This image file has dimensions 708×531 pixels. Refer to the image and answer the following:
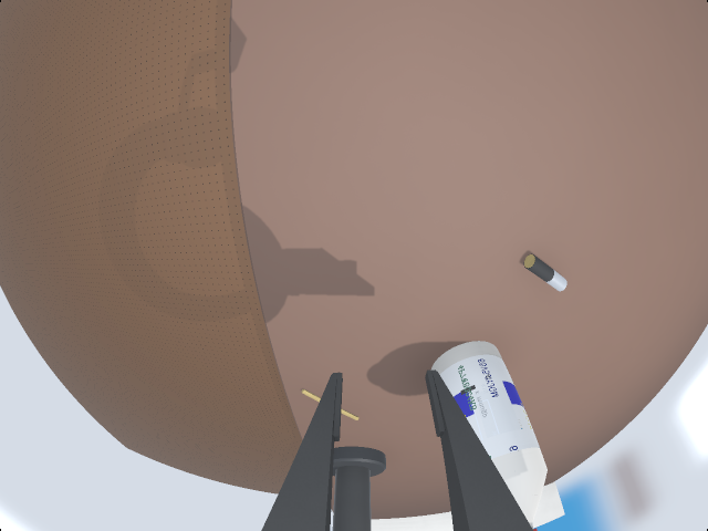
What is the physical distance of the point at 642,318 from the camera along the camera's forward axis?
0.633 ft

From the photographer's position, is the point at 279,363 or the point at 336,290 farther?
the point at 279,363

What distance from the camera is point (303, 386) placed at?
0.738 feet

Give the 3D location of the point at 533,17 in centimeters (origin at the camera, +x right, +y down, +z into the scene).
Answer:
(9.9, -13.7, 8.2)

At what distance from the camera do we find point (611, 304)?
0.180m

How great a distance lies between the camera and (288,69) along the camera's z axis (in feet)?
0.354

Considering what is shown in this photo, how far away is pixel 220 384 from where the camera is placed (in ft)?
4.881

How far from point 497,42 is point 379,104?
75 mm

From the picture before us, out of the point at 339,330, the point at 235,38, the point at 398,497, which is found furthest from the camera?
the point at 398,497

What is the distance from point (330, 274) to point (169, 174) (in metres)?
1.039

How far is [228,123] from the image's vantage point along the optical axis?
773mm

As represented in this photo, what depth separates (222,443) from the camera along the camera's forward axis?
2.038 meters

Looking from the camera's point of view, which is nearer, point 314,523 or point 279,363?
point 314,523

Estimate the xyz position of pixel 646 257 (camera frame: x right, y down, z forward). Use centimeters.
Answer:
(27.8, -0.8, 15.4)

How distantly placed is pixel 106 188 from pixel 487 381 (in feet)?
4.822

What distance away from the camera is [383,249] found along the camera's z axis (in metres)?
0.157

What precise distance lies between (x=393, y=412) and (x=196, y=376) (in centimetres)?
171.4
